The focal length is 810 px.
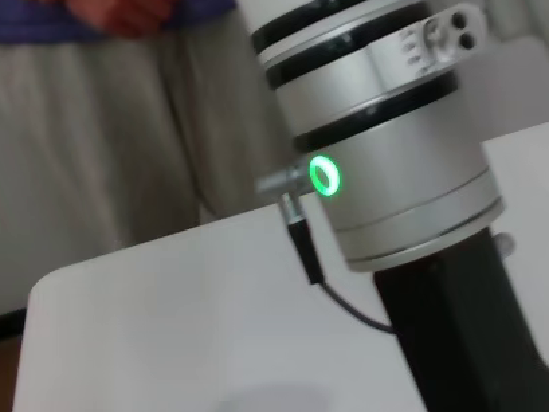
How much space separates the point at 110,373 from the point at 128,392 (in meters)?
0.030

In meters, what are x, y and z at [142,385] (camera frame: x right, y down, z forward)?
(-0.093, 0.128, 0.589)

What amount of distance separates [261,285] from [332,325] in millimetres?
88

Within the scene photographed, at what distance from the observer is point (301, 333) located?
23.31 inches

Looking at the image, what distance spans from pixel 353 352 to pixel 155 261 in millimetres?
239

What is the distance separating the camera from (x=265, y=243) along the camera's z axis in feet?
2.321

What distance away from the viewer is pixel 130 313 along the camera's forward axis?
670 mm

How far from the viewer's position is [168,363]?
60.4cm

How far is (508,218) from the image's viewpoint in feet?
2.149

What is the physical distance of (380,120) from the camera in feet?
0.896

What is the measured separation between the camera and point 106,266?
0.739 meters

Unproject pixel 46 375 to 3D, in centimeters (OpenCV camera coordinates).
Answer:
(-17.0, 12.7, 62.9)

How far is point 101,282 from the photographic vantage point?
720 mm

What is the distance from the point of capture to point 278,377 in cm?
55.8

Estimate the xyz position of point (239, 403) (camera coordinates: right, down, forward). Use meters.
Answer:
(-0.023, 0.132, 0.547)
